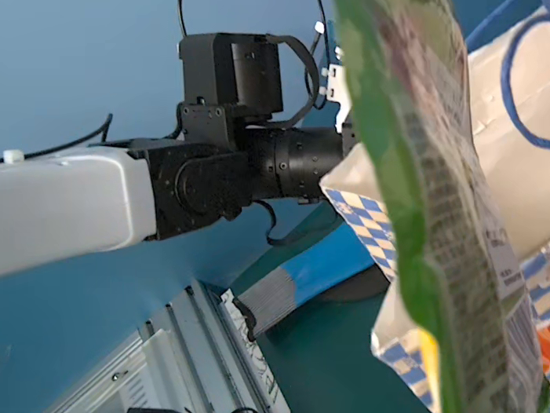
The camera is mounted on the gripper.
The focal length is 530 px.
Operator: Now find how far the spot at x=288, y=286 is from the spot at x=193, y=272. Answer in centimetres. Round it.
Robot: Around 17cm, point to point.
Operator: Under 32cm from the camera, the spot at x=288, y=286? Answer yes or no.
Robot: no
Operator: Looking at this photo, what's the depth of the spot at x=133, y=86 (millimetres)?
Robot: 646mm from the camera.
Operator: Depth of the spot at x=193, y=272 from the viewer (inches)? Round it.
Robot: Roughly 30in from the viewpoint.
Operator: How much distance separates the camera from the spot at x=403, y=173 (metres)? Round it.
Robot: Looks like 0.07m.
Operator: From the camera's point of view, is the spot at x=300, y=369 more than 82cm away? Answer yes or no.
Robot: no
